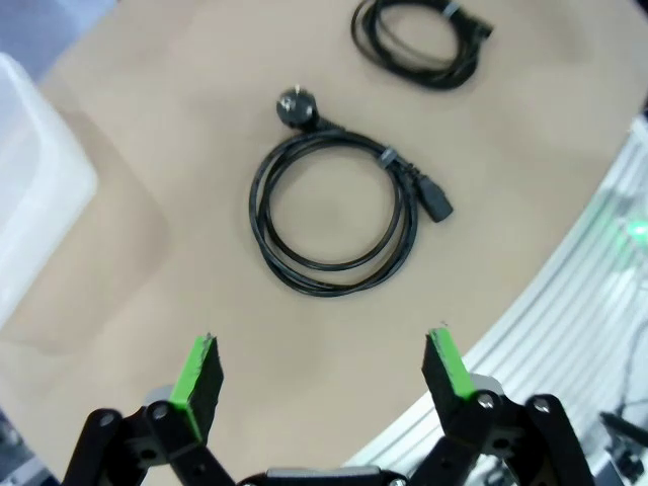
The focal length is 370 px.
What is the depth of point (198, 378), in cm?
11.1
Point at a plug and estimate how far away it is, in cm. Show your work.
Pixel: (432, 199)
Edge pixels: (417, 177), (445, 217)
Span in pixels = sqrt((445 - 417)^2 + (217 - 177)^2) = 49 px
Physical span ≈ 4.6 cm
Distance from the camera = focal length * physical span / span in pixels = 370 * 4.6 / 49 = 34.7 cm
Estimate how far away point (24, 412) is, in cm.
33.3
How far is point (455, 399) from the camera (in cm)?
9.9
